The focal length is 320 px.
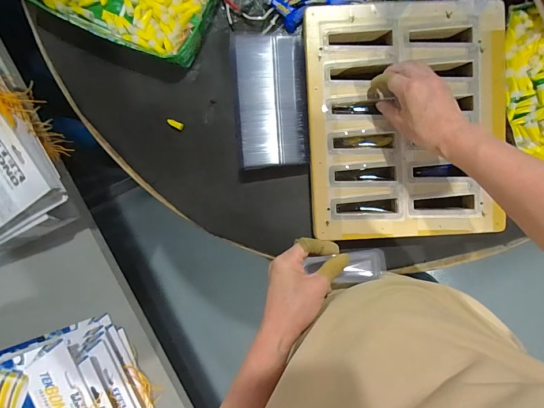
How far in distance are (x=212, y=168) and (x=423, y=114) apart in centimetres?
31.9

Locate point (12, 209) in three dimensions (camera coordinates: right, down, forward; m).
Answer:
(-0.344, 0.007, 0.468)

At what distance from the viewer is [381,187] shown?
1.562 feet

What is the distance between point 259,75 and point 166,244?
1.001 meters

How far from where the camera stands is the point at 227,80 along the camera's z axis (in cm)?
50.6

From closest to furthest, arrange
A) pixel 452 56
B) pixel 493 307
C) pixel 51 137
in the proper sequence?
pixel 452 56
pixel 51 137
pixel 493 307

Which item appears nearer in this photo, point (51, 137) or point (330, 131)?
point (330, 131)

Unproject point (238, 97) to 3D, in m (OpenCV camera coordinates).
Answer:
(-0.046, -0.156, 0.478)

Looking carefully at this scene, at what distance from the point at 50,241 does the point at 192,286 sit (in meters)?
0.828

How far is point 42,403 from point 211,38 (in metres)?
0.571

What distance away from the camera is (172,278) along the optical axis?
1.365 m

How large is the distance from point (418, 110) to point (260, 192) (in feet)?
0.870

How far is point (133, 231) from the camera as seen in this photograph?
129.0 cm

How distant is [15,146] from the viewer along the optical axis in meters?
0.437

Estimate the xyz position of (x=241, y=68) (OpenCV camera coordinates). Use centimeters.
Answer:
(-4.3, -19.9, 48.0)

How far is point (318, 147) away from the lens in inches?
18.72

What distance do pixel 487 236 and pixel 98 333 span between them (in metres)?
0.644

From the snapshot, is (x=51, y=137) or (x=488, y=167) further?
(x=51, y=137)

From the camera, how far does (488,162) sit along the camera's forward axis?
0.334 m

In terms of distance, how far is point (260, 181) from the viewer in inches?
20.75

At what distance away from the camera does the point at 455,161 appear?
1.193 feet

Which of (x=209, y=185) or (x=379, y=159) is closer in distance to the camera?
(x=379, y=159)

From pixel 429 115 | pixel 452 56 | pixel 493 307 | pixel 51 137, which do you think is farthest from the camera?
pixel 493 307
